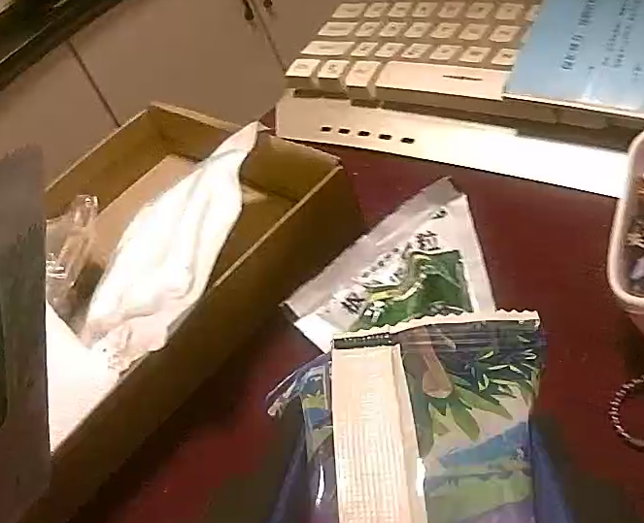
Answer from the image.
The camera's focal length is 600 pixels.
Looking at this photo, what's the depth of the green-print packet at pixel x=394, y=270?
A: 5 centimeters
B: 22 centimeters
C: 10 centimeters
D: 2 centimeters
B: 22 centimeters
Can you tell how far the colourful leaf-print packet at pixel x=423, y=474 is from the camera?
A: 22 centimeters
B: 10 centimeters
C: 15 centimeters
B: 10 centimeters
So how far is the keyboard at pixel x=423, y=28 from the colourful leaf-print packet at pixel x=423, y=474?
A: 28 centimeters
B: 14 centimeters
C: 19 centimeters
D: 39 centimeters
A: 28 centimeters
